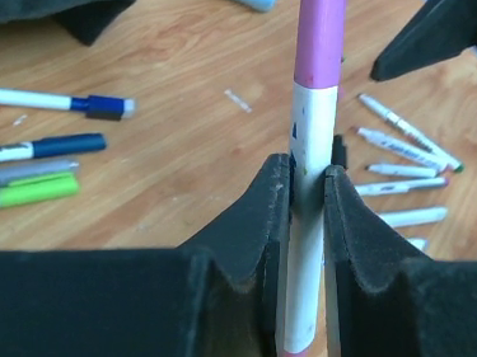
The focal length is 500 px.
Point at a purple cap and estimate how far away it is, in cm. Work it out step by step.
Location: (321, 26)
Opposite edges: (297, 28), (342, 32)
Size in pixels = sqrt((342 - 297)^2 + (32 - 28)^2) = 45 px
Actual size: about 1.2 cm
Depth = focal length * actual size / size in pixels = 500 * 1.2 / 45 = 13.3 cm
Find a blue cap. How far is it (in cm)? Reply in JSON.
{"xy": [83, 142], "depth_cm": 30.3}
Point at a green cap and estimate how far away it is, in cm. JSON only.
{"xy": [46, 187], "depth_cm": 27.7}
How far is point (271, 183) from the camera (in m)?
0.121
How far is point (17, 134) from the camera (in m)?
0.295
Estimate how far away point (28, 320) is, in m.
0.031
